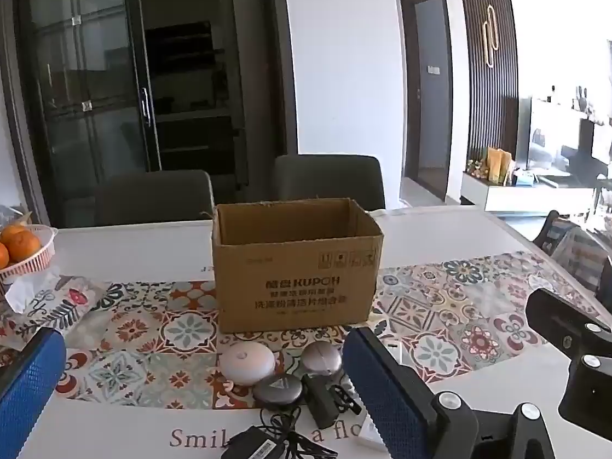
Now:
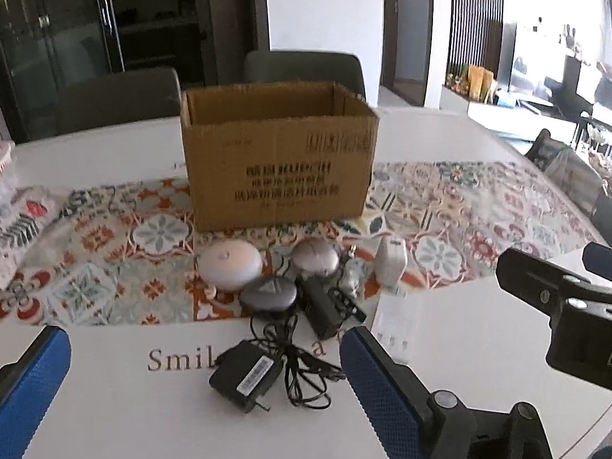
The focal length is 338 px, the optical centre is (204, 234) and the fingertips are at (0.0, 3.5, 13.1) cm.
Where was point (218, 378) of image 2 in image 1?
[228, 455]
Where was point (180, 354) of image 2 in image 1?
[198, 434]
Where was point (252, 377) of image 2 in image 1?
[257, 456]
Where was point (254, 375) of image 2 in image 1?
[258, 454]
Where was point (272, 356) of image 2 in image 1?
[276, 440]
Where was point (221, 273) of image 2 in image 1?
[239, 369]
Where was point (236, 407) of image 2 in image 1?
out of view
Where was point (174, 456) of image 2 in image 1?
out of view
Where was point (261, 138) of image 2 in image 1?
[279, 257]
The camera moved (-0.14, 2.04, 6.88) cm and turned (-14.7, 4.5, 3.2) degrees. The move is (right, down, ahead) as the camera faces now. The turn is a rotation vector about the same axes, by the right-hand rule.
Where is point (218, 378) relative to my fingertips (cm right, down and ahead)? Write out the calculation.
Same point in image 1: (228, 455)
Lens distortion: too large to triangulate
Estimated depth ~ 26.9 cm
Right of the camera ~ 1.2 cm
Down from the camera ~ 12.2 cm
Offset = (right, down, depth) - fingertips = (1.2, 12.2, 26.9) - (0.0, 3.5, 13.1) = (1.2, 8.7, 13.8) cm
Would the fingertips close on that exact spot? no
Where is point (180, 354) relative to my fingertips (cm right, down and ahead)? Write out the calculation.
Same point in image 1: (198, 434)
Lens distortion: too large to triangulate
Estimated depth ~ 31.9 cm
Right of the camera ~ -2.4 cm
Down from the camera ~ 11.8 cm
Offset = (right, down, depth) - fingertips = (-2.4, 11.8, 31.9) - (0.0, 3.5, 13.1) = (-2.4, 8.3, 18.8) cm
Would the fingertips close on that exact spot? no
